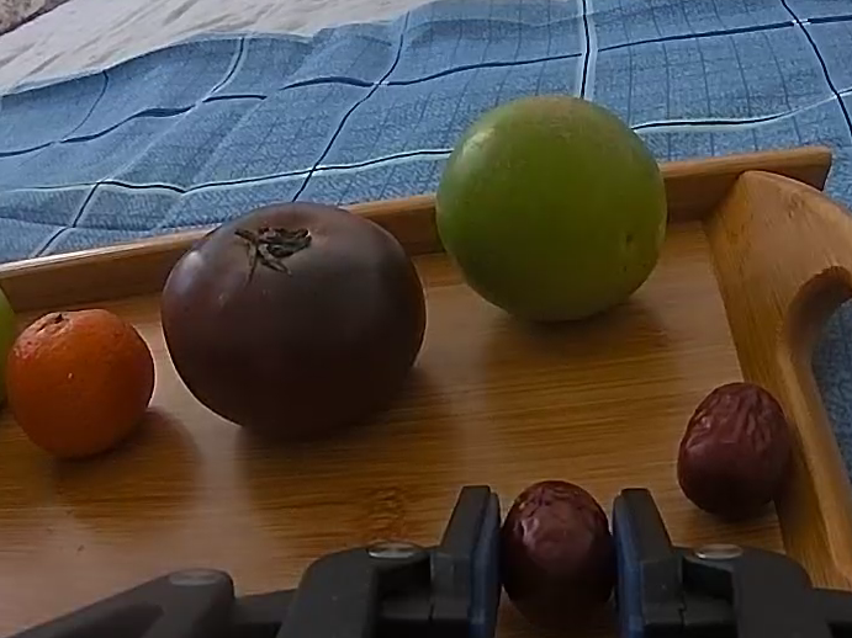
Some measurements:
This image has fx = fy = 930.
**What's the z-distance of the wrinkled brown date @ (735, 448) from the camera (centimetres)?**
17.4 centimetres from the camera.

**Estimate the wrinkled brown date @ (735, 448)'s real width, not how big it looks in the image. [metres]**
0.022 metres wide.

